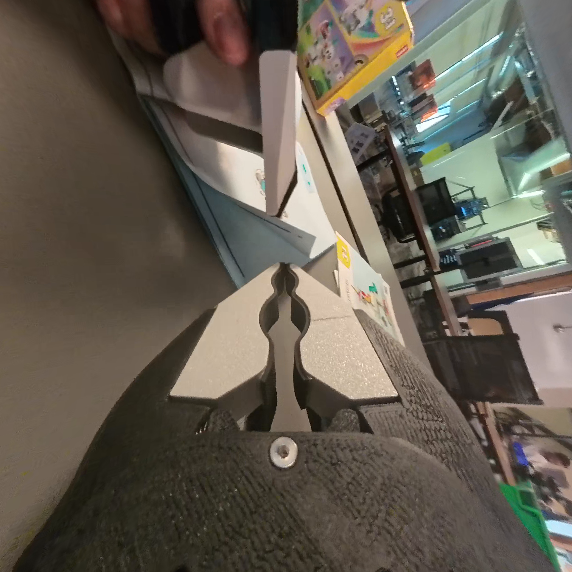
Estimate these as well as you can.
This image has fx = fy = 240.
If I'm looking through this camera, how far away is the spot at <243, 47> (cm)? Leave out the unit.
9.9
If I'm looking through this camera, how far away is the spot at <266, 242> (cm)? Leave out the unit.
15.0
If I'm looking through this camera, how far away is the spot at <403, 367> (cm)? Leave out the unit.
7.2
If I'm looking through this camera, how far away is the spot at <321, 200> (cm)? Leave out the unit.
29.6
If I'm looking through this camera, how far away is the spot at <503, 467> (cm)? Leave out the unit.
200.2
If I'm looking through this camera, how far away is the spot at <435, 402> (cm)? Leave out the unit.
6.3
